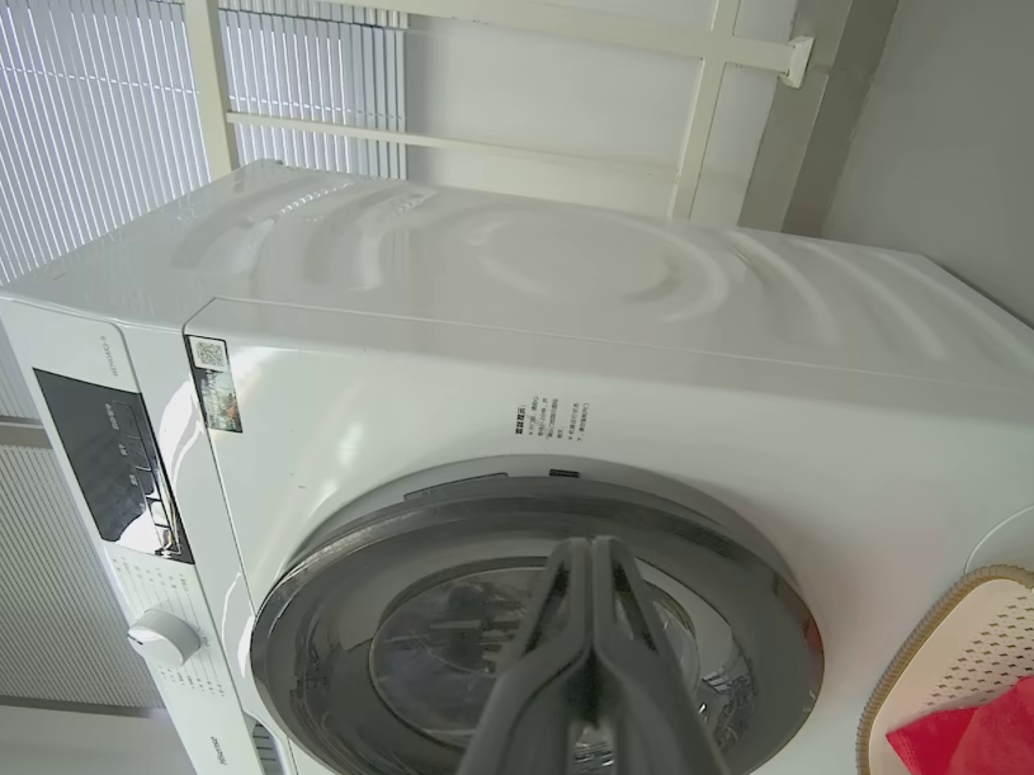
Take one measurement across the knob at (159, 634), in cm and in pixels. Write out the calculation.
Real size: about 5.3 cm
Opposite edges: (142, 617), (185, 660)
Apparent size = sqrt((185 - 142)^2 + (660 - 617)^2) = 61 px
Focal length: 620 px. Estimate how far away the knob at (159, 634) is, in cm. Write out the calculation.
Distance from the camera = focal length * real size / apparent size = 620 * 5.3 / 61 = 53.9 cm
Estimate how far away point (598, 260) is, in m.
0.547
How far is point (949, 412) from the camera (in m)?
0.397
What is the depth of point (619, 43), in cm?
94.6
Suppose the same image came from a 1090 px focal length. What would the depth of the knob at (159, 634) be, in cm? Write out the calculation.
Distance from the camera = focal length * real size / apparent size = 1090 * 5.3 / 61 = 94.7 cm
